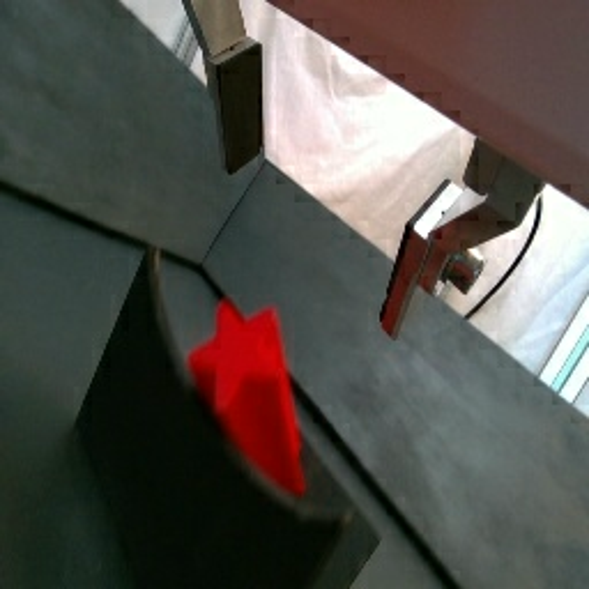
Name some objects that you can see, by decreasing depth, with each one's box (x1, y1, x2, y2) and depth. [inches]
1. black curved container: [78, 251, 377, 589], 5.0 in
2. red star-shaped block: [189, 301, 306, 495], 4.9 in

